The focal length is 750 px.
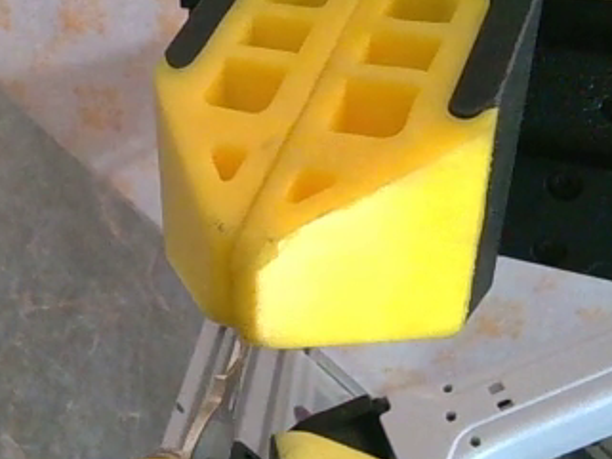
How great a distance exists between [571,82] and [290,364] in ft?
2.00

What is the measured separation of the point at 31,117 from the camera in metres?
0.67

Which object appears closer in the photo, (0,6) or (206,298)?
(206,298)

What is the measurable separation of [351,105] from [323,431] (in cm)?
36.7

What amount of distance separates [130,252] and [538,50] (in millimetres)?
545

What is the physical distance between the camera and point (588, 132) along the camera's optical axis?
5.77 inches

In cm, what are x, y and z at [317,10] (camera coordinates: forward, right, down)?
(11.4, 0.2, -3.4)

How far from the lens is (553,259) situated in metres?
0.16

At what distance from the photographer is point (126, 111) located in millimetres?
706

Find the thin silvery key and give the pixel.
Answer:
(220, 397)

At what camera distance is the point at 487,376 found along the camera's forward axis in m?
0.44

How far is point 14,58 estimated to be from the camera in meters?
0.69

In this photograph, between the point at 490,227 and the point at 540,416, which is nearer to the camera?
the point at 490,227

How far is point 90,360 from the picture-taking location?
1.710 ft

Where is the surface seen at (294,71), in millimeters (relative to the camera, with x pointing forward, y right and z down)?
(106, -2, -22)

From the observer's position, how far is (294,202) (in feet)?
0.30

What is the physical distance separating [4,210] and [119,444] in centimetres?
20.2

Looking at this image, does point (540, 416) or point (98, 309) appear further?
point (98, 309)
